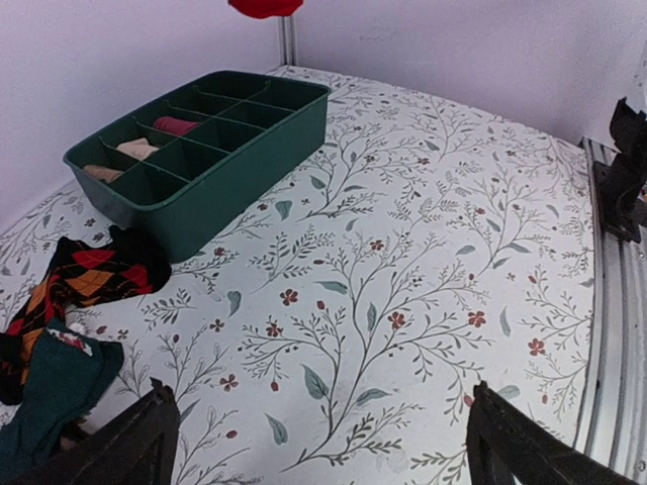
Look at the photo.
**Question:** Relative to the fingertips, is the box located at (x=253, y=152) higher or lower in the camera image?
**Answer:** higher

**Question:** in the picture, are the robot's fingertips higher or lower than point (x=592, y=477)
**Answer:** higher

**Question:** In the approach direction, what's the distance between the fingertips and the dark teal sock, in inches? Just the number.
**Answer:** 2.6

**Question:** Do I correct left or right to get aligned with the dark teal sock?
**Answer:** left

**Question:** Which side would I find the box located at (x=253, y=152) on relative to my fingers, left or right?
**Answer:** left

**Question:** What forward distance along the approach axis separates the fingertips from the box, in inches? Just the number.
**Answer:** 11.5

